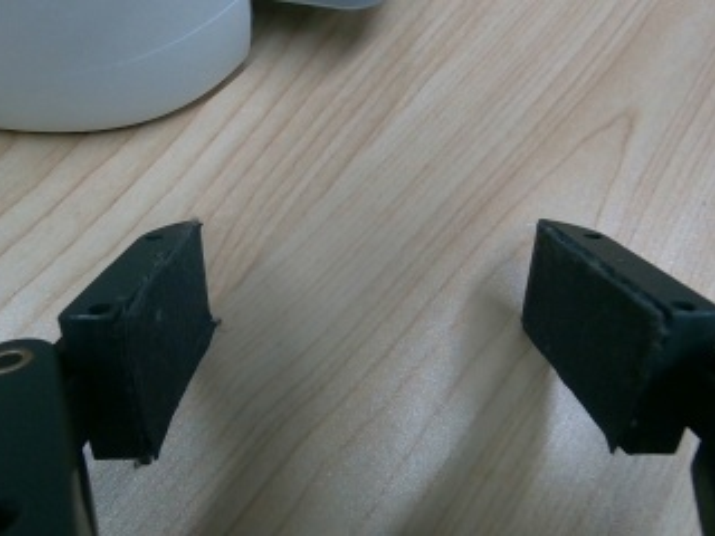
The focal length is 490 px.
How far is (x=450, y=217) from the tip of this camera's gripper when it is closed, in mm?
23

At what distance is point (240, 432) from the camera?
0.094 meters

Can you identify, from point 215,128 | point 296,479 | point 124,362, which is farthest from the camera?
point 215,128

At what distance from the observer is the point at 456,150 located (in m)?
0.126

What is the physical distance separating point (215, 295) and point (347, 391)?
36mm

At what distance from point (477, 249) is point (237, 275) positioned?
5.5cm

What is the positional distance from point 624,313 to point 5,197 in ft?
0.433

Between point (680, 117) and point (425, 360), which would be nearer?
point (425, 360)

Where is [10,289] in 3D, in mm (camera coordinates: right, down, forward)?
(-77, 5, 103)

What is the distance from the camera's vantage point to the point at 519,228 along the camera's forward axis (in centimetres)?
11.8

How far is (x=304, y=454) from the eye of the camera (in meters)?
0.093

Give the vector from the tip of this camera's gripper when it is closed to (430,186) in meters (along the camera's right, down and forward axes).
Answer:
(0.013, -0.022, 0.009)

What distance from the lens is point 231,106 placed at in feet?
0.421

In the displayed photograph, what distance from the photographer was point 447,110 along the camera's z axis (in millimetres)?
132

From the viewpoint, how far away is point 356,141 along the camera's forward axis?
0.413 ft

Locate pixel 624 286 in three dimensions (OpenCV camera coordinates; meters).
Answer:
(0.038, 0.003, 0.071)

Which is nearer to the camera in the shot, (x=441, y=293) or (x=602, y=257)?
(x=602, y=257)

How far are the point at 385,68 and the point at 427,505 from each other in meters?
0.111

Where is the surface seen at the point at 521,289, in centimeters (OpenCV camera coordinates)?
(3.7, 0.5, 11.1)

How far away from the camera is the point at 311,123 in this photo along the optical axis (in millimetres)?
128

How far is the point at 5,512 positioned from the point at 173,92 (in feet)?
0.329

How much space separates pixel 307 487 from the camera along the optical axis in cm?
9.0

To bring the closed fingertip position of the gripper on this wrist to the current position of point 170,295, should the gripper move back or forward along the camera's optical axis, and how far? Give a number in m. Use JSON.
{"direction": "back", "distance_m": 0.035}

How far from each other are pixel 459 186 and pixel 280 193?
4.4 centimetres

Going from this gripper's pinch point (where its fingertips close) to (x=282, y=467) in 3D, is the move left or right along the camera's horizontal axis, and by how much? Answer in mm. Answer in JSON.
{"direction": "left", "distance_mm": 19}

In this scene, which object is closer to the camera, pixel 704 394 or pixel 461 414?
pixel 704 394

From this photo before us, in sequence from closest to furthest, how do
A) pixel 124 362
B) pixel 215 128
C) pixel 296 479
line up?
pixel 124 362 → pixel 296 479 → pixel 215 128
